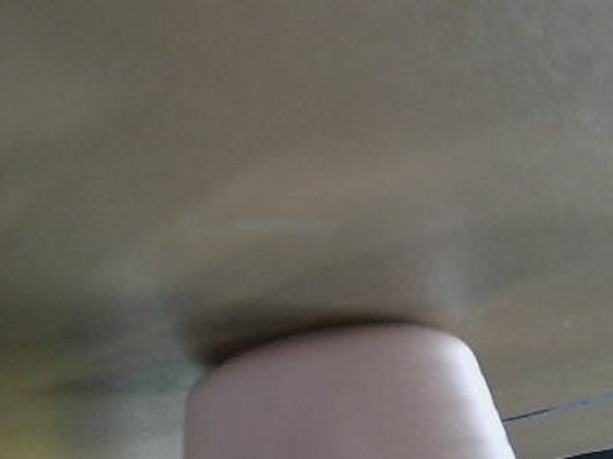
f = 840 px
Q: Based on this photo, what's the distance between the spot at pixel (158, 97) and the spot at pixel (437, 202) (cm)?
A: 4.4
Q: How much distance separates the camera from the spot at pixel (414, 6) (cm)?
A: 6.1
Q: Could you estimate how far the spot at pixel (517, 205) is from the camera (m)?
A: 0.106
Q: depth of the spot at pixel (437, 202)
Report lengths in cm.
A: 10.1
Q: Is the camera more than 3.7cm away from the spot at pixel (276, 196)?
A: Yes.
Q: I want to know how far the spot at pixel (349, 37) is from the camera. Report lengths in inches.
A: 2.5
